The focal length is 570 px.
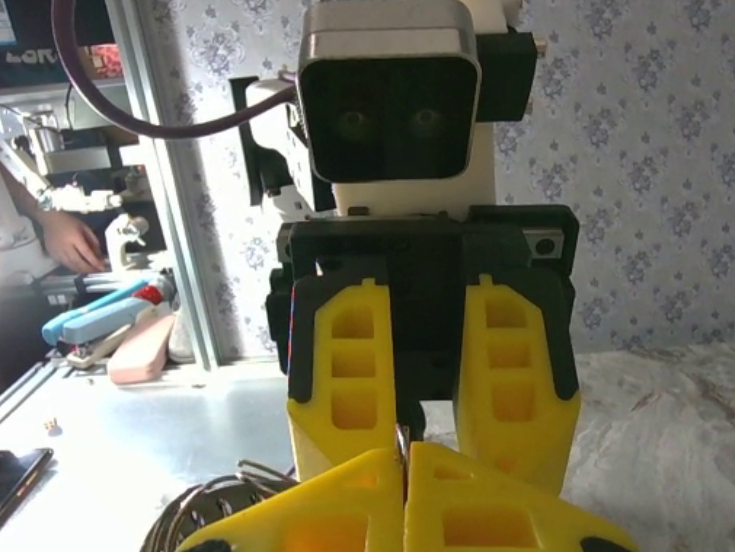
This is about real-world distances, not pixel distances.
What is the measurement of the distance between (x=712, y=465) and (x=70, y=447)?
70.7 cm

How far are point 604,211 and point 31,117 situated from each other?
822mm

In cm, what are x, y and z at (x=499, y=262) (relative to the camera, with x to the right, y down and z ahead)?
(3.8, -0.4, 16.1)

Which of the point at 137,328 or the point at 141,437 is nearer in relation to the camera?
the point at 141,437

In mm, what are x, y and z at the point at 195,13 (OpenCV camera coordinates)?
(-204, -312, 677)

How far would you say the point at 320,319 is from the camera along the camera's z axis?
150mm

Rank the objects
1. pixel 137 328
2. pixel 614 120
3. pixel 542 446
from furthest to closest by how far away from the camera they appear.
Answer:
pixel 137 328, pixel 614 120, pixel 542 446

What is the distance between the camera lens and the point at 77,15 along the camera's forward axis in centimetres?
77.8

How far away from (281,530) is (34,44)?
2.790 ft

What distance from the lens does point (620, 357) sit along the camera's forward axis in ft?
2.40

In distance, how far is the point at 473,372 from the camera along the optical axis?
0.14 meters

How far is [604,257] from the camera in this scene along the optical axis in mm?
760

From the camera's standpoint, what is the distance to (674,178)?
0.71m

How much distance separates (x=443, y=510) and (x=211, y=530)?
28 mm

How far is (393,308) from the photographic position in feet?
0.60

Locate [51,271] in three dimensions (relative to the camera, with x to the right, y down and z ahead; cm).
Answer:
(-67.5, -1.0, 124.6)

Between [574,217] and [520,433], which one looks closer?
[520,433]

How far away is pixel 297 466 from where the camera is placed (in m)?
0.13

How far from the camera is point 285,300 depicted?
19.0 cm

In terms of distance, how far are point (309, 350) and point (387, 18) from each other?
8.2 centimetres

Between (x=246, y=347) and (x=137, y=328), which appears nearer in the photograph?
(x=246, y=347)

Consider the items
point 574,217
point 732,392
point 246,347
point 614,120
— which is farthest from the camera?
point 246,347

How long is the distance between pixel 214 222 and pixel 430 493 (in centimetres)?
73.6
